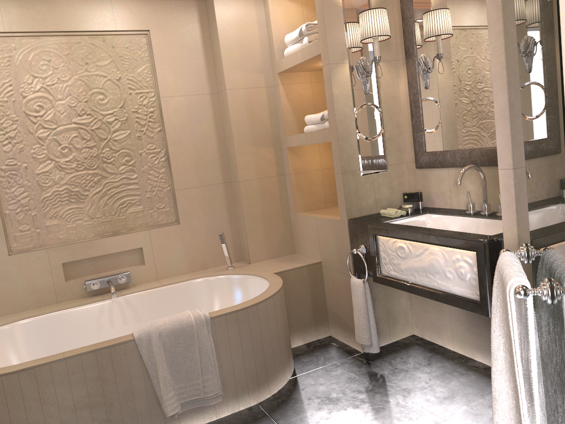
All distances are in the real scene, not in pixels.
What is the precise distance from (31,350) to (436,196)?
257 cm

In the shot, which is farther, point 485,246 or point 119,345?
point 119,345

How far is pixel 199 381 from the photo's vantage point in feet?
7.89

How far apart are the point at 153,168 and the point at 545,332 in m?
2.64

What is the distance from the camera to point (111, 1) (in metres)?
3.16

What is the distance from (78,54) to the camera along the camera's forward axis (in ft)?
10.2

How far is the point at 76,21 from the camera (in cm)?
308

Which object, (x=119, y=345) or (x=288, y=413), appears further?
(x=288, y=413)

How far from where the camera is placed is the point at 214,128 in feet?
11.5

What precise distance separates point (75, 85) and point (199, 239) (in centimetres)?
130

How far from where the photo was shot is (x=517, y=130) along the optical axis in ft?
5.33

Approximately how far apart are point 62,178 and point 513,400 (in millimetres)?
2808

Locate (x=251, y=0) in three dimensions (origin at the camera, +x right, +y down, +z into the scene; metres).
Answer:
(-0.21, -1.48, 3.42)

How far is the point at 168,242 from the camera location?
341 centimetres

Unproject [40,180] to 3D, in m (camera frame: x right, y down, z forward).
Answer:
(-1.52, -0.20, 3.06)

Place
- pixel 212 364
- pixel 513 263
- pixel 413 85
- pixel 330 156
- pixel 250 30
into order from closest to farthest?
1. pixel 513 263
2. pixel 212 364
3. pixel 413 85
4. pixel 250 30
5. pixel 330 156

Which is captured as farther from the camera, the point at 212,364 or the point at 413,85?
the point at 413,85

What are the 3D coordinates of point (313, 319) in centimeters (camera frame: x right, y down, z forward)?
(21, 74, 335)

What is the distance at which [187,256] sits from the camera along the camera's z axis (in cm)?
348

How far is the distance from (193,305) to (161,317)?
22 cm

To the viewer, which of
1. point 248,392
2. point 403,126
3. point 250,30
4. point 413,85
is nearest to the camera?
point 248,392

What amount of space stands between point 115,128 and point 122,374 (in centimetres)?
166

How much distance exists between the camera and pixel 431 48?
2764 mm
